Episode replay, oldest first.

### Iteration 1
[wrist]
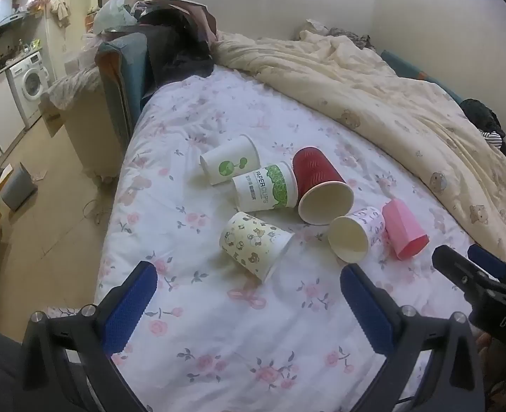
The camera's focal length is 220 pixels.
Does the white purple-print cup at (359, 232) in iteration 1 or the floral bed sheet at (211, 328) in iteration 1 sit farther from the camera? the white purple-print cup

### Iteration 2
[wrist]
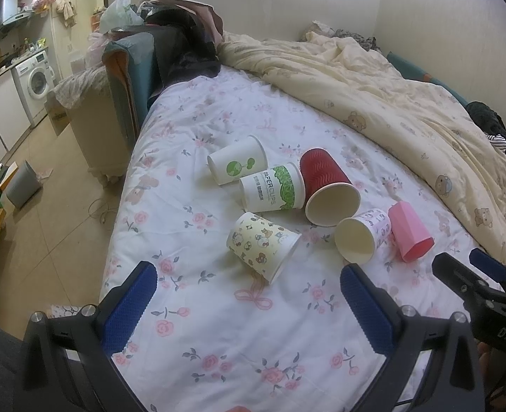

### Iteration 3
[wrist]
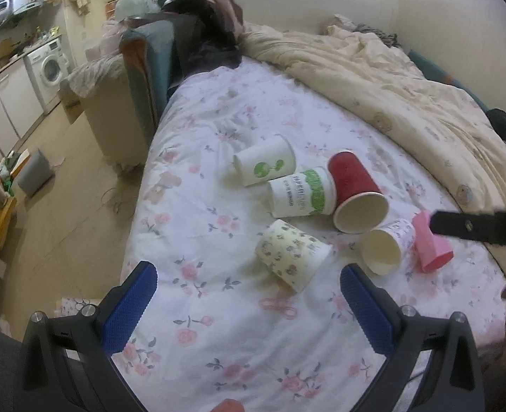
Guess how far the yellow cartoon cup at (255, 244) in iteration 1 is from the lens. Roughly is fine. 0.23 metres
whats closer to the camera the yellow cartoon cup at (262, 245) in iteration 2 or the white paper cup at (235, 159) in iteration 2 the yellow cartoon cup

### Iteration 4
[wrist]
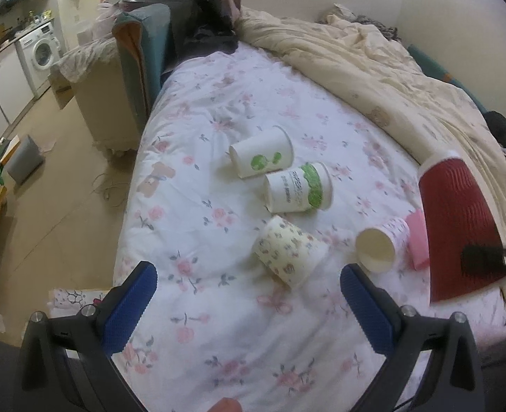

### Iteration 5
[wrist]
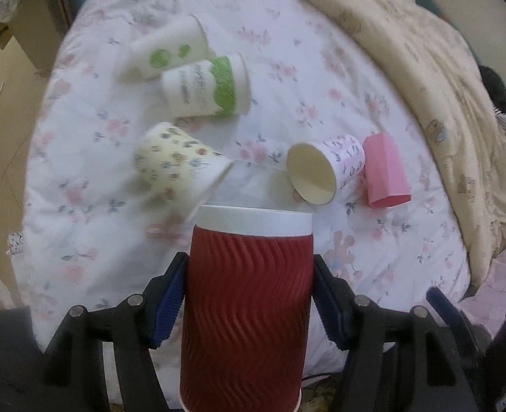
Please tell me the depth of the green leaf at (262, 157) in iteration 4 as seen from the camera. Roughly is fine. 0.30 metres
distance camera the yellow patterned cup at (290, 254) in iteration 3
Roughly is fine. 0.22 metres
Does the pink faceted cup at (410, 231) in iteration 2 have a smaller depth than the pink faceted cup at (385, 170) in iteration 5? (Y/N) N
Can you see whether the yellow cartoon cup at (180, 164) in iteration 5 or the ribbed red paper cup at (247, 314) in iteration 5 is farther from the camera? the yellow cartoon cup
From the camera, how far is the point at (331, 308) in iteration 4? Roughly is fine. 0.25 metres
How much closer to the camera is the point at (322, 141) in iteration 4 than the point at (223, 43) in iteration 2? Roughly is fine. 0.37 metres
